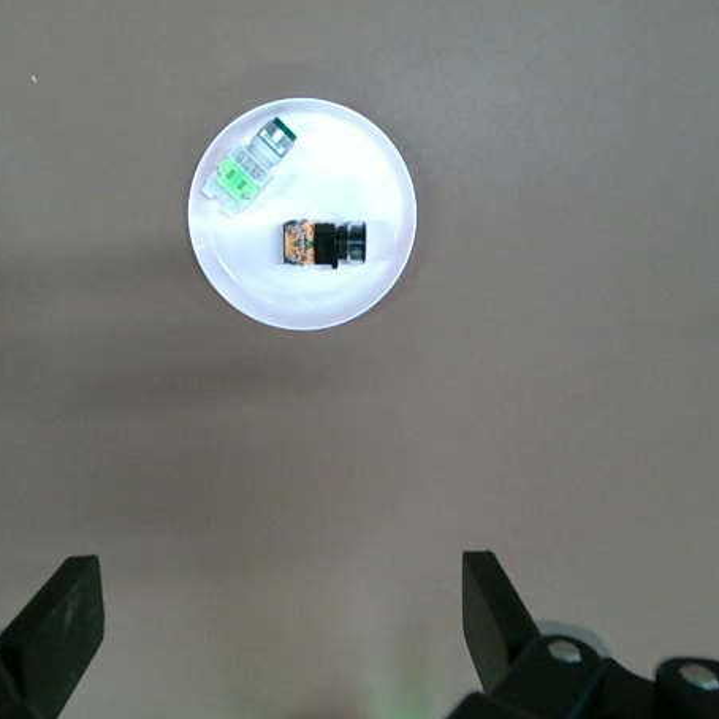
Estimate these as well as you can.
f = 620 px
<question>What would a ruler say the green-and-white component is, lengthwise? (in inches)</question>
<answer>3.1 inches</answer>
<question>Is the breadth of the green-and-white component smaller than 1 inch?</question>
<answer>no</answer>
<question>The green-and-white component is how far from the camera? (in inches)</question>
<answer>18.7 inches</answer>
